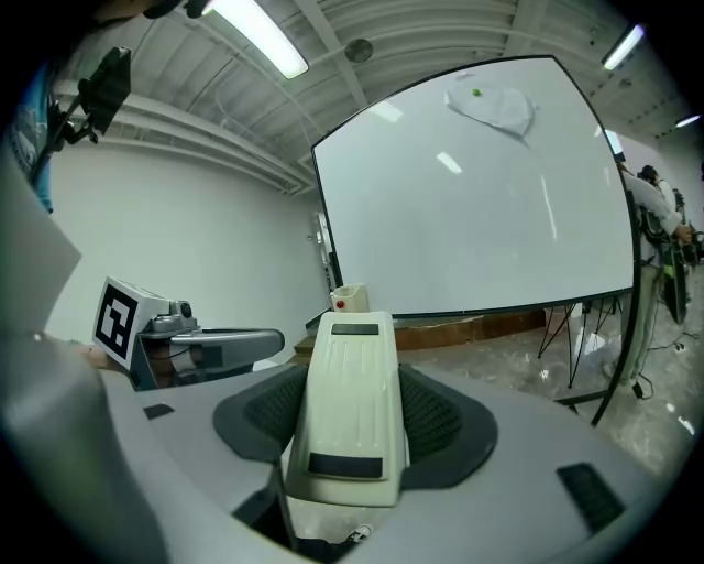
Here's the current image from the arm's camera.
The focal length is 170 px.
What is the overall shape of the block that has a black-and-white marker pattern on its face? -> A cube
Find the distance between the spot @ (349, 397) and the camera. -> 3.1 inches
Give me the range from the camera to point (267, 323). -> 77.5 inches
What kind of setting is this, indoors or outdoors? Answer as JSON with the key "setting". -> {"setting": "indoors"}
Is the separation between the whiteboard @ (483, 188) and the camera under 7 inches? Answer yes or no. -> No
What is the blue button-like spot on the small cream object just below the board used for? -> The button-like spot on that small cream object is red, not blue, and its use isn't clear from the photo.
